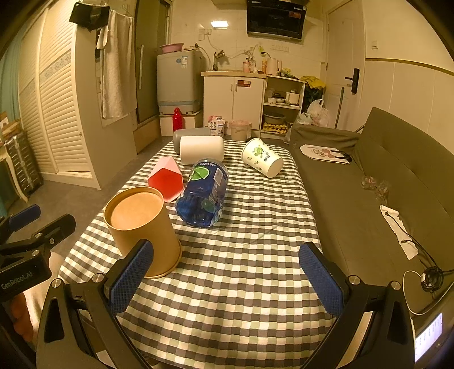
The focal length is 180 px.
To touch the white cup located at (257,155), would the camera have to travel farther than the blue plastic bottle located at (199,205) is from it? yes
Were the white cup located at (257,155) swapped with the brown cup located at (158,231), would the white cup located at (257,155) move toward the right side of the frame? no
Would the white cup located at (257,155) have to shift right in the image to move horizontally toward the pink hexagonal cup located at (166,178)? no
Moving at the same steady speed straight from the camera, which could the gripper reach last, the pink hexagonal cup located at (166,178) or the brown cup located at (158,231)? the pink hexagonal cup
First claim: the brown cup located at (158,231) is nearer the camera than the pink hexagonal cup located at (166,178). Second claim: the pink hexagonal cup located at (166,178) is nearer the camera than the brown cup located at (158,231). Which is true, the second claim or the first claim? the first claim
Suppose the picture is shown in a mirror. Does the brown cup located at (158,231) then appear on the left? no
